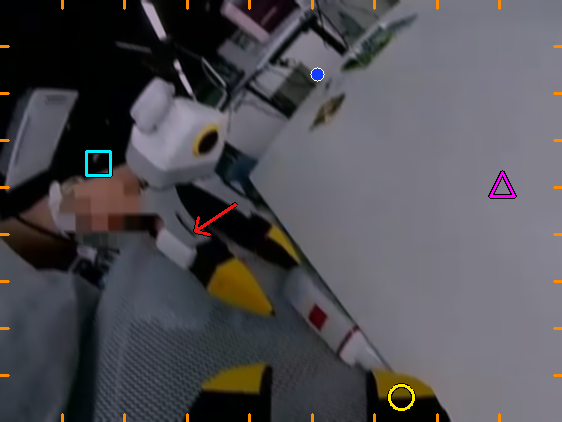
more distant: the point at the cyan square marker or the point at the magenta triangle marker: the point at the cyan square marker
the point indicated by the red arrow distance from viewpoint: 19.0 cm
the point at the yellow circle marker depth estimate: 6.9 cm
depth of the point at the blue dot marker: 173.3 cm
